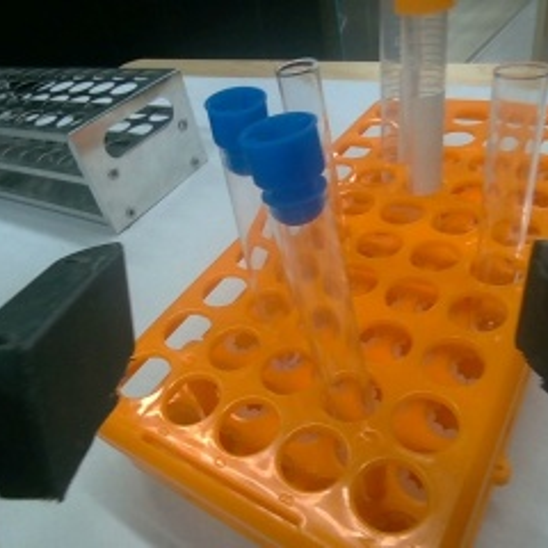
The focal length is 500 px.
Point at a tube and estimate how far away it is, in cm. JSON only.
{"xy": [519, 85], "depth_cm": 13.4}
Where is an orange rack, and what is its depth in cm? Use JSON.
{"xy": [316, 480], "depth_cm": 13.3}
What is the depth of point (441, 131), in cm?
20.1
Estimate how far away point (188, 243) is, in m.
0.31
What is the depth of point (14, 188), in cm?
38.3
